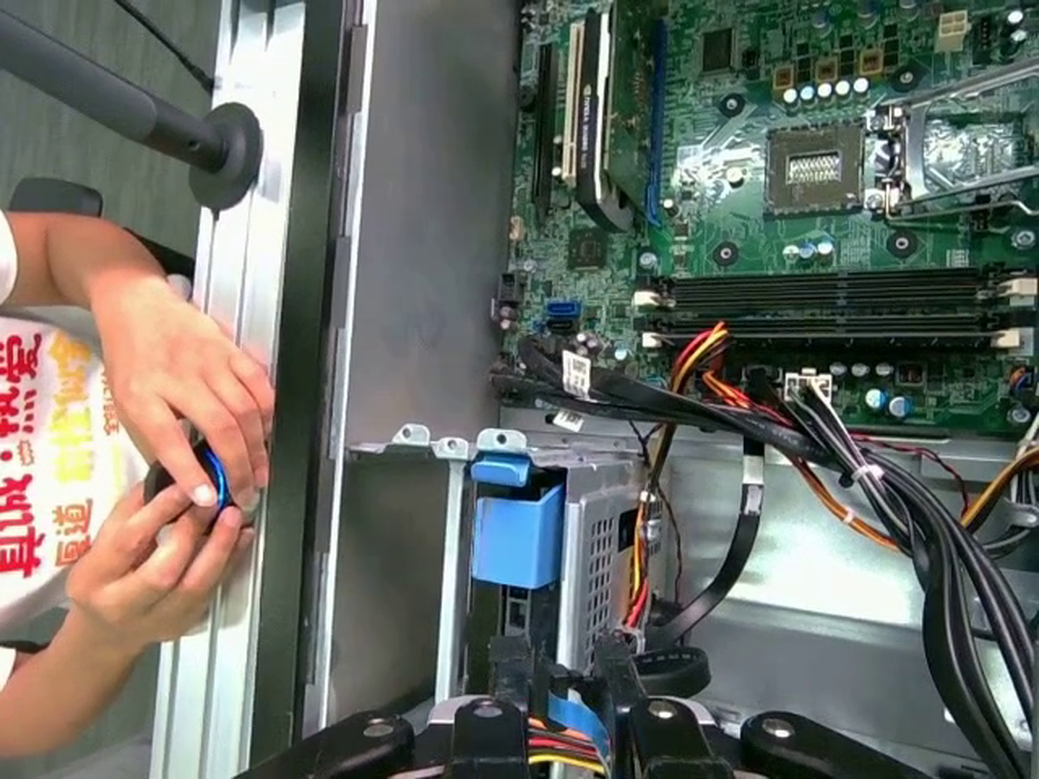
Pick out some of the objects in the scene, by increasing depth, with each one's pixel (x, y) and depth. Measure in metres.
black cable bundle: [948, 562]; 0.200 m
blue plastic latch: [497, 469]; 0.200 m
blue plastic latch: [517, 542]; 0.201 m
metal computer case: [367, 252]; 0.260 m
black RAM slot: [968, 328]; 0.263 m
green expansion card: [851, 187]; 0.290 m
black RAM slot: [732, 296]; 0.306 m
black RAM slot: [547, 64]; 0.355 m

